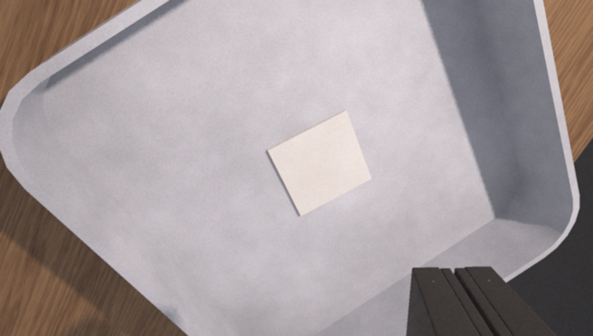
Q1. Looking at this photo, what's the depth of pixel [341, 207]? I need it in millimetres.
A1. 262 mm

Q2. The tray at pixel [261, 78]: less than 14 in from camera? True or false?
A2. true

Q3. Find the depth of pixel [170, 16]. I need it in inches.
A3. 7.5 in

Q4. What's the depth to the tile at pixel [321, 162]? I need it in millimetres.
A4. 242 mm

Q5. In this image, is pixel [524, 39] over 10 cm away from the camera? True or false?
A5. true

